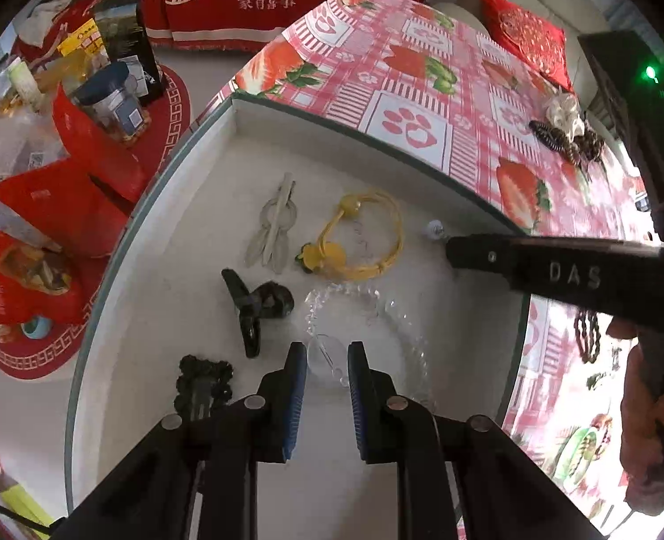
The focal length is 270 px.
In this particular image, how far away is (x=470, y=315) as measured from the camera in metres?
0.15

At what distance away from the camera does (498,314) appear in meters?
0.15

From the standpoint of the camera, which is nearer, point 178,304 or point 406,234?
point 178,304

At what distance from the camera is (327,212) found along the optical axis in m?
0.15

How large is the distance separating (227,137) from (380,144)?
90 millimetres

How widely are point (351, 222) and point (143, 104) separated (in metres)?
0.52

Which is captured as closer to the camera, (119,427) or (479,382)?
(119,427)

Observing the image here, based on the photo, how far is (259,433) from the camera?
0.213 feet

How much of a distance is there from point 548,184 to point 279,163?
10.72 inches

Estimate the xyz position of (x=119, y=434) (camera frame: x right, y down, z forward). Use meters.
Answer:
(-0.119, 0.091, 0.096)

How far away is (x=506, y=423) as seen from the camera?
0.14 metres

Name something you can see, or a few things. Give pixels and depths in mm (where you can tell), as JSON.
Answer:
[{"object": "clear bead strand", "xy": [370, 305]}, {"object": "black hair clip", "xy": [254, 310], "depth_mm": 115}, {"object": "white tray", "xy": [157, 225], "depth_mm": 115}, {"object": "yellow cord bracelet", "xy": [365, 239]}]

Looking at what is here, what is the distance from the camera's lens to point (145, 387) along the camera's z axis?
108 millimetres

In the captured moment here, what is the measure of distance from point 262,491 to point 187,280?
119mm

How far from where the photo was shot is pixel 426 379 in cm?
13.6

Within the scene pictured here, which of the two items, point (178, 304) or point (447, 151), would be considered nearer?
point (178, 304)

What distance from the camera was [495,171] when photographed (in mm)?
198

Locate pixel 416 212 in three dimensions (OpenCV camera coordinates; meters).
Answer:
(0.052, -0.035, 0.160)
